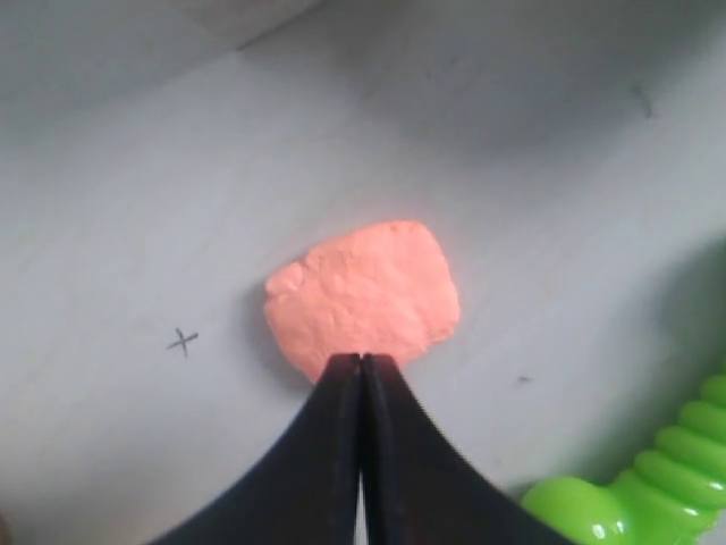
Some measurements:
The camera's distance to point <159, 260> comes out to 16.6 cm.
The Euclidean distance from point <591, 346> to point <57, 244> measures 16.3 cm.
In this image, the depth of point <55, 472> is roughly 18.0 cm.
The z-distance from the camera to point <57, 244> is 16.5 cm.
In the real scene, point <318, 86> and point <357, 394> are separated by 9.4 cm, point to point.
In this photo, of point <357, 394> and point <591, 346>, the more distant one is point <591, 346>.
